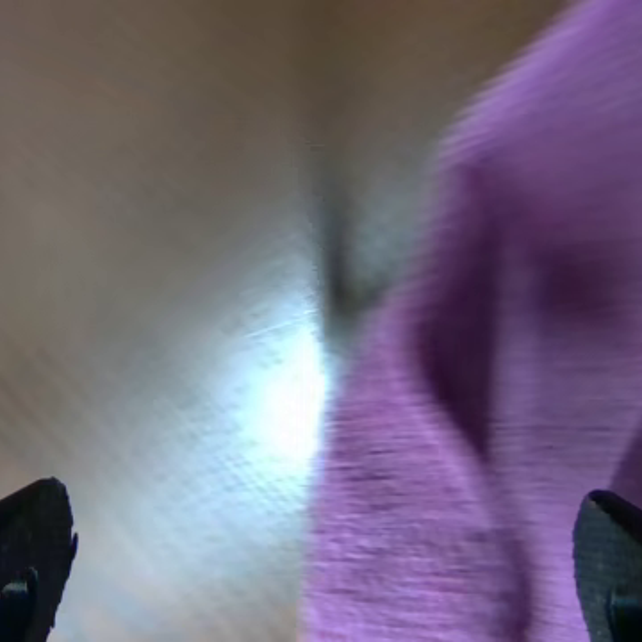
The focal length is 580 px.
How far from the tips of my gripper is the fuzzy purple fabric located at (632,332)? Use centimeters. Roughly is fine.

6 cm.

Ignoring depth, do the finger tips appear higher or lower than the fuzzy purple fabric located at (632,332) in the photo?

Lower.

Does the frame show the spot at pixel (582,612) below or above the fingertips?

Below.

